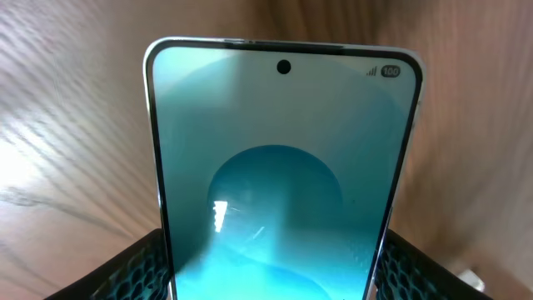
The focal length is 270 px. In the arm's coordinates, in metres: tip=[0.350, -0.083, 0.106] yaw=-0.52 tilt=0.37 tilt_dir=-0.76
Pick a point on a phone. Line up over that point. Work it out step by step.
Phone: at (281, 117)
Spot straight below the gripper: (265, 246)
Error right in the picture ≈ 0.006 m
Error up in the picture ≈ 0.048 m
Picture right, in the arm's axes = (cos(yaw), sin(yaw)) = (cos(-0.52), sin(-0.52)) = (0.868, -0.497)
Picture up, in the arm's axes = (-sin(yaw), cos(yaw)) = (0.497, 0.868)
Move = error right · picture right + error up · picture up = 0.006 · (0.868, -0.497) + 0.048 · (0.497, 0.868) = (0.029, 0.039) m
Goal = tip + move = (0.350, -0.083) + (0.029, 0.039) = (0.379, -0.044) m
Length of the move = √(0.029² + 0.039²) = 0.049 m
Lined up already (within 0.02 m)? 0.049 ≥ 0.02, so no
